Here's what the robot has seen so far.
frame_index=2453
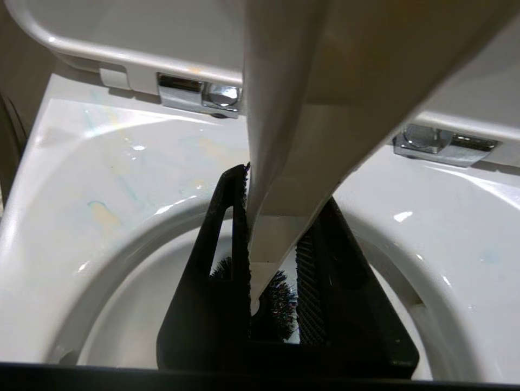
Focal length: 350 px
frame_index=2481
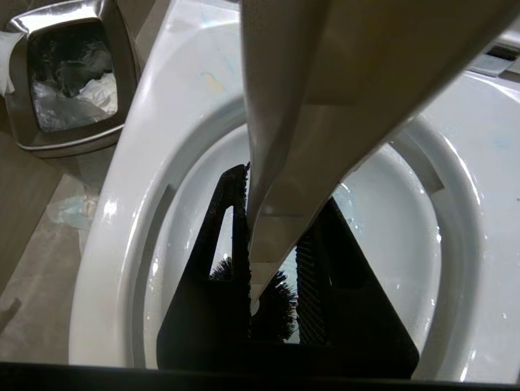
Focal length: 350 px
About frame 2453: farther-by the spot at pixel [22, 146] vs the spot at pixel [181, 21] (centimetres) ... 17.3
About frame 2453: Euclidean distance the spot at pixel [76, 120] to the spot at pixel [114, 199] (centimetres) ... 6.6
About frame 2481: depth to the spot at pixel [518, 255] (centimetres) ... 29.8
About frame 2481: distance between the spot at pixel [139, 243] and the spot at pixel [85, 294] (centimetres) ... 5.9
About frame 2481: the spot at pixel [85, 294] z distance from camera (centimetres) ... 27.0
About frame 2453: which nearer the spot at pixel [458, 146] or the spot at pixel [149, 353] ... spot at pixel [458, 146]
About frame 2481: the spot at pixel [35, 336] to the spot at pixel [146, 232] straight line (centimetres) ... 52.8
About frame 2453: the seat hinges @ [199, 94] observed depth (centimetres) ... 23.7
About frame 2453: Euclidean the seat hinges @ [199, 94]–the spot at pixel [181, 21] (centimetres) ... 5.6
